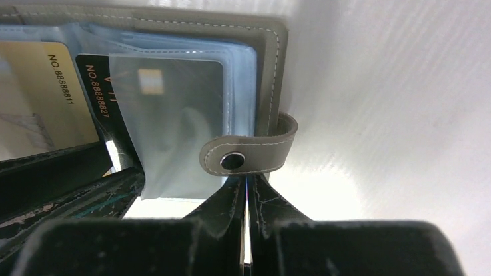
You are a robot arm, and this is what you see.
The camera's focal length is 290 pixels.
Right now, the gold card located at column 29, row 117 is 10.4 centimetres from the gripper tips.
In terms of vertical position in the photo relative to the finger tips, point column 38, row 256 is further down.
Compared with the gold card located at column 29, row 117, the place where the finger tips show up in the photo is lower.
